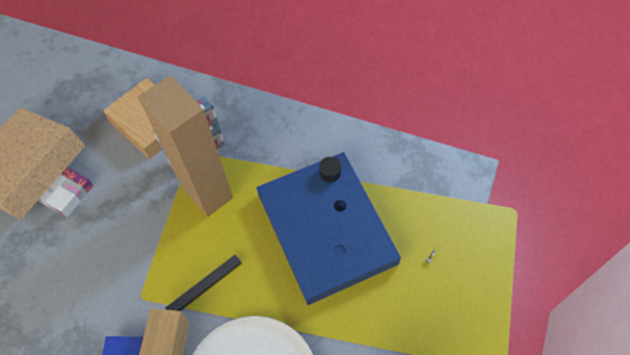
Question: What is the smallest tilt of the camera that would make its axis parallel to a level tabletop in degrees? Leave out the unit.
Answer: 62

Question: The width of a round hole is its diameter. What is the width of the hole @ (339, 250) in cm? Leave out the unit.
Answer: 1.9

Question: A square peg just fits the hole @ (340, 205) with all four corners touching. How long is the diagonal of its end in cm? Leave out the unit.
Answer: 2.1

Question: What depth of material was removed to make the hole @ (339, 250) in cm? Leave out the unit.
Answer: 0.4

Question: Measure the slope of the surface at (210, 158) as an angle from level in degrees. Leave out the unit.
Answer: 90

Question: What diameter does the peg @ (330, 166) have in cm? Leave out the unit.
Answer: 3.4

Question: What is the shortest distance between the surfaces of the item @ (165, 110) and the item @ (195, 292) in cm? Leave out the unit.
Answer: 8.3

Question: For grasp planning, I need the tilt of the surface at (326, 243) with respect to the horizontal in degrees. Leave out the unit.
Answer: 0

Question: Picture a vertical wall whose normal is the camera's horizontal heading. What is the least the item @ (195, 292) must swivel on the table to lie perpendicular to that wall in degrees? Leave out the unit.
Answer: 53

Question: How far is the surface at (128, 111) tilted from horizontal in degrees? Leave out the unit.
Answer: 0

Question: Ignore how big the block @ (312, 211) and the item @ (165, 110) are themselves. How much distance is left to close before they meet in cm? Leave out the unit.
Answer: 4.0

